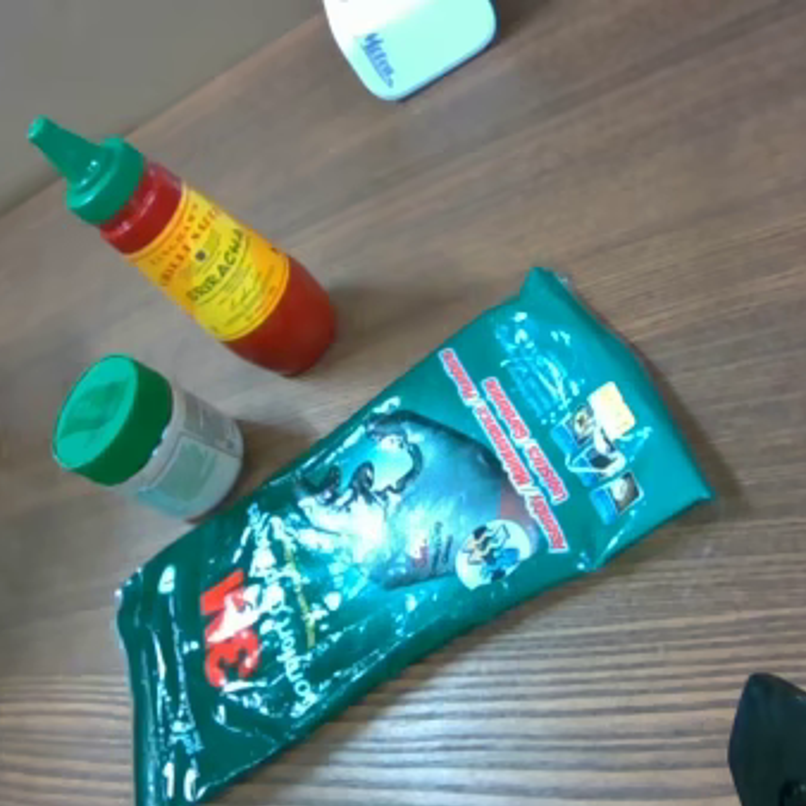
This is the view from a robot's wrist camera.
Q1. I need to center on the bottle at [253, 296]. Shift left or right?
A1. Left.

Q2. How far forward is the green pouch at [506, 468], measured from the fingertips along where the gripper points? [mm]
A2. ~213 millimeters.

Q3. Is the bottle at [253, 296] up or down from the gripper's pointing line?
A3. Down.

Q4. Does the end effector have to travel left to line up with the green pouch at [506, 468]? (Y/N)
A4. N.

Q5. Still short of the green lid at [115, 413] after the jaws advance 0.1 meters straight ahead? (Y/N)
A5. Y.

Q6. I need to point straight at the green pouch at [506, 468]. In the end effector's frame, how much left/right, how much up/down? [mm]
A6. 60 millimeters to the right and 77 millimeters down.

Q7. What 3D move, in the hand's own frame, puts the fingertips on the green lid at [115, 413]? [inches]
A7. 4.8 inches to the left, 3.2 inches down and 10.9 inches forward.

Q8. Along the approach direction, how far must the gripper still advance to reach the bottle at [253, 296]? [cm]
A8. ~31.1 centimeters.

